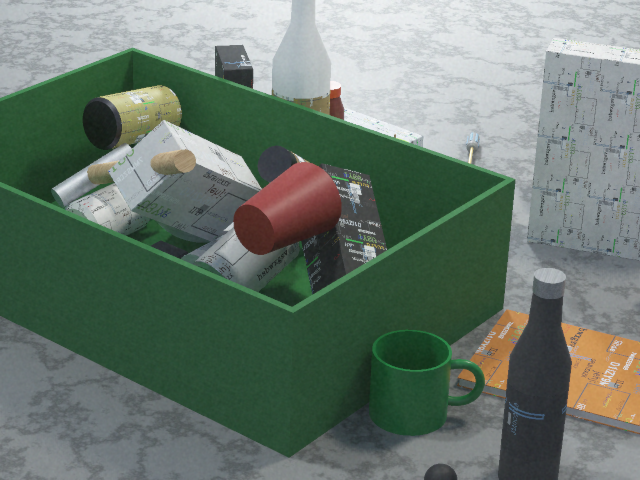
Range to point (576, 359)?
Approximately 1.85 meters.
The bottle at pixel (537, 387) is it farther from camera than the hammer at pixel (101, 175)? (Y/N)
N.
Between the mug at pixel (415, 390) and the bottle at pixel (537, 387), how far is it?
Approximately 0.16 meters.
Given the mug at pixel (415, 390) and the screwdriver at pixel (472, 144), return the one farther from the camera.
The screwdriver.
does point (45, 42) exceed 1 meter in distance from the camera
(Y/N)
Y.
